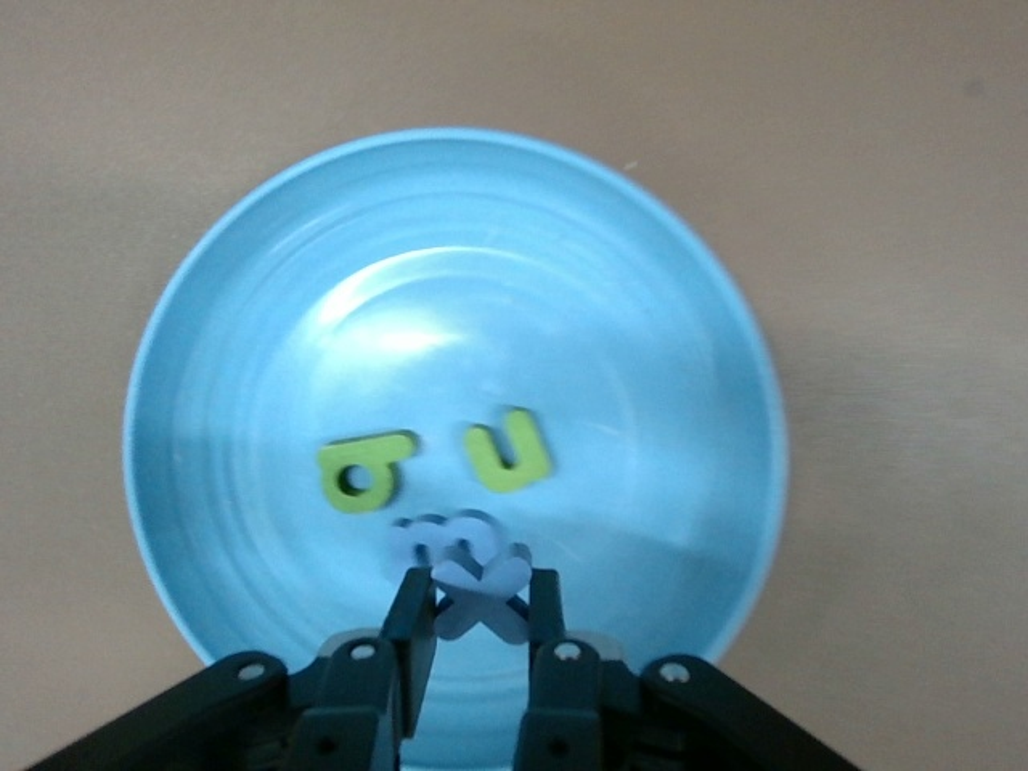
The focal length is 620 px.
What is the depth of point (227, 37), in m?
0.200
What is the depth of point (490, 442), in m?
0.199
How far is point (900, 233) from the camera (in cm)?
19.9
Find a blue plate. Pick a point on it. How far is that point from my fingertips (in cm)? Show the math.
Where the fingertips would meet: pixel (480, 627), depth ≈ 16.4 cm
Blue plate: pixel (426, 285), depth ≈ 19.8 cm
Forward = object depth − fingertip depth = 19.8 − 16.4 = 3.4 cm
Right of the fingertips ≈ -1.9 cm
Down from the fingertips ≈ -9.6 cm
Distance = √(forward² + right² + down²) = √(3.4² + (-1.9)² + (-9.6)²) = 10.4 cm
